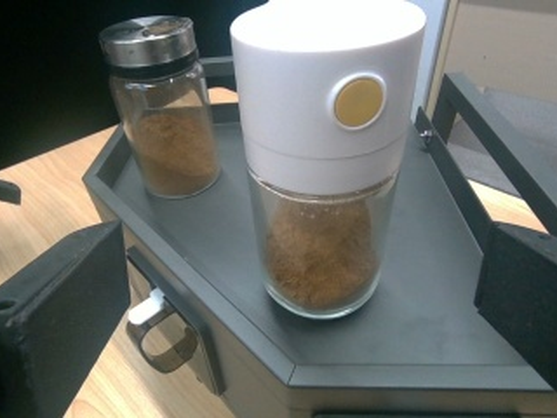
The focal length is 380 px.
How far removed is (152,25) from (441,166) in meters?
0.212

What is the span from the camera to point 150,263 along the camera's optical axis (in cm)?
21.6

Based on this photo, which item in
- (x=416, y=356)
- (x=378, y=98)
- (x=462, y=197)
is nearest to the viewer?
(x=378, y=98)

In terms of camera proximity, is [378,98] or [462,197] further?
[462,197]

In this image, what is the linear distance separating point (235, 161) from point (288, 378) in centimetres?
18.8

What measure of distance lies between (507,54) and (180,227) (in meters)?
1.318

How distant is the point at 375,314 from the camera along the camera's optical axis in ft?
0.612

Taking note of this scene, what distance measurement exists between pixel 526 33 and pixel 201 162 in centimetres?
127.2

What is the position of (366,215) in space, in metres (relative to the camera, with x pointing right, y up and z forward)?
(0.033, -0.002, 0.143)

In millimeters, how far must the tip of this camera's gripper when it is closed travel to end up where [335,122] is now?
34

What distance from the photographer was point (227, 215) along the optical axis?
248 mm

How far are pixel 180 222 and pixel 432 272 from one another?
0.154m

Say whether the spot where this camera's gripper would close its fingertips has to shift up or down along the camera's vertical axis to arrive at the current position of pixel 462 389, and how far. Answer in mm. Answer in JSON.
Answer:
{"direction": "down", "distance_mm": 55}

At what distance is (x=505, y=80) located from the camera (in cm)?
122.8

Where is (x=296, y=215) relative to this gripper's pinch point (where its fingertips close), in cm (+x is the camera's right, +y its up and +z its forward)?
(0.1, 0.4, 2.7)

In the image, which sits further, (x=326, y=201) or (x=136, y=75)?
(x=136, y=75)

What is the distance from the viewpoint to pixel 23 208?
1.426ft

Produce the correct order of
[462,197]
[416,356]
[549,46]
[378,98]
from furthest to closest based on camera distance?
1. [549,46]
2. [462,197]
3. [416,356]
4. [378,98]

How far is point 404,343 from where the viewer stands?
0.173 meters

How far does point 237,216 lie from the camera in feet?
0.805

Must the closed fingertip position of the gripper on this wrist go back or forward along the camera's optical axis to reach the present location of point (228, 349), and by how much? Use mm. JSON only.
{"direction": "forward", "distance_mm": 63}

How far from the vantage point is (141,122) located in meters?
0.226

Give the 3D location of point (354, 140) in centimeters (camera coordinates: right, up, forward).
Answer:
(2.3, 2.1, 11.8)

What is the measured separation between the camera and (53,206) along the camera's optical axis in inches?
17.17

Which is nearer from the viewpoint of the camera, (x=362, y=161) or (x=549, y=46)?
(x=362, y=161)

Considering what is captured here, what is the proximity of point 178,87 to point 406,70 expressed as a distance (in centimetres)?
14.7

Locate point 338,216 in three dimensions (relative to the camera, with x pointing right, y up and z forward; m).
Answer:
(0.022, -0.003, 0.139)
